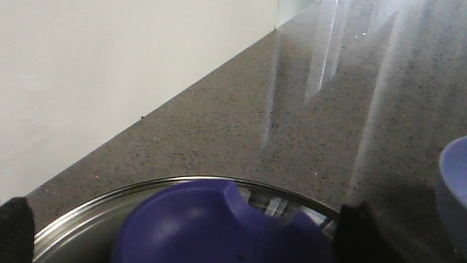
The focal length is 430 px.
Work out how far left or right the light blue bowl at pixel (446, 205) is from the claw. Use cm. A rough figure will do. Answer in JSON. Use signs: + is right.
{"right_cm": 20}
